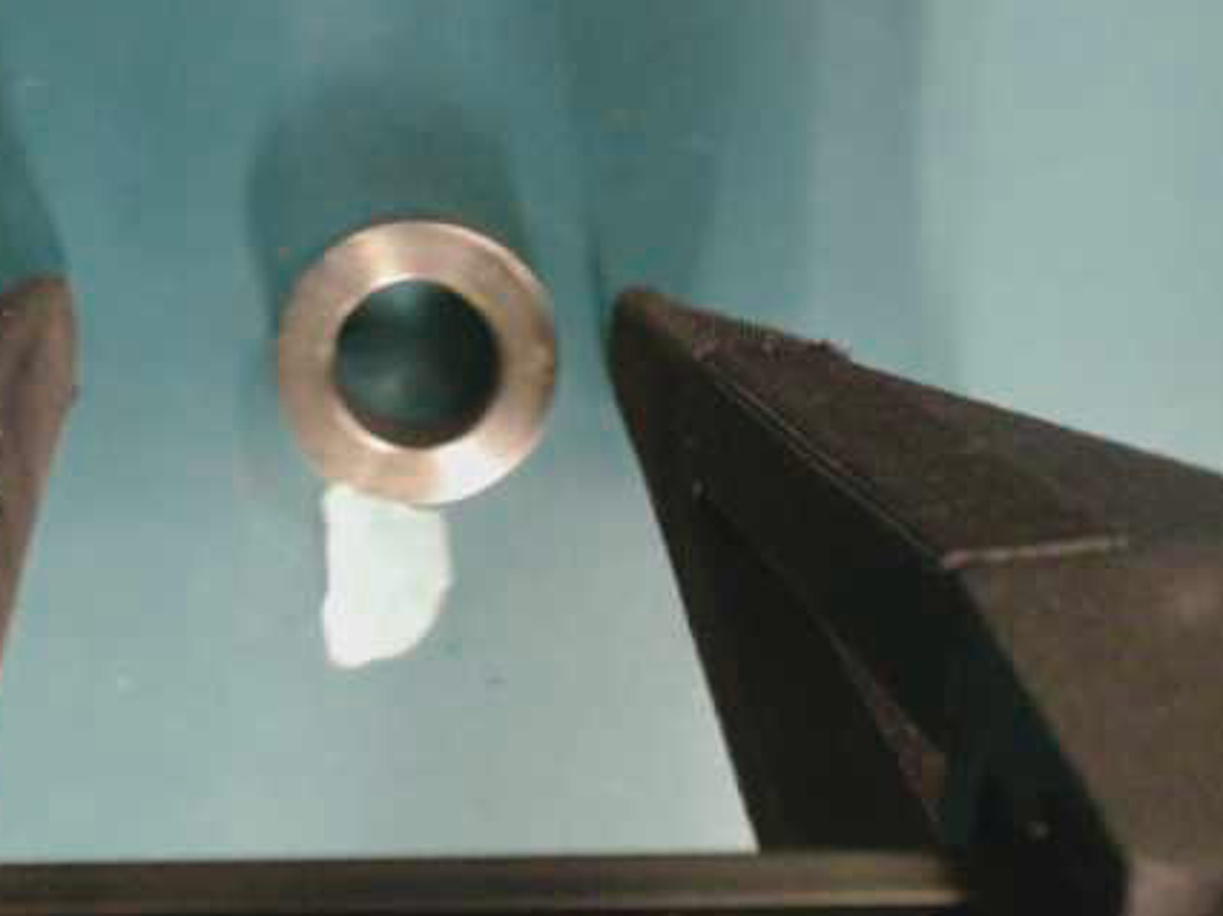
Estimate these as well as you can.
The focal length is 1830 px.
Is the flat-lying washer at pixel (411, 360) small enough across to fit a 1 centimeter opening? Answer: Nope.
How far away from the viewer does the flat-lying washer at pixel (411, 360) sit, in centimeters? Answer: About 16.8 centimeters.
